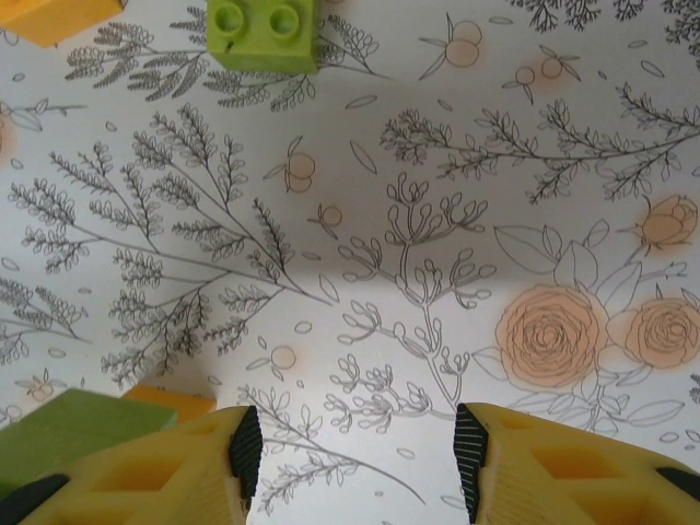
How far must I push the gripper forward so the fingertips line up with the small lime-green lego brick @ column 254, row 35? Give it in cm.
About 7.3 cm.
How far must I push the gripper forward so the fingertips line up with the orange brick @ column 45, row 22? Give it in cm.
About 8.6 cm.
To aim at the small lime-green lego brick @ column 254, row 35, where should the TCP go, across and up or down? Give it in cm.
Left: 3.0 cm, up: 7.9 cm.
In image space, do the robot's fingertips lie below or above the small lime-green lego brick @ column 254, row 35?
Below.
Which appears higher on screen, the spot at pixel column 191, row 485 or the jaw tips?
The jaw tips.
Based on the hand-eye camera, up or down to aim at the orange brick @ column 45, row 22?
Up.
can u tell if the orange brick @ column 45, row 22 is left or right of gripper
Left.
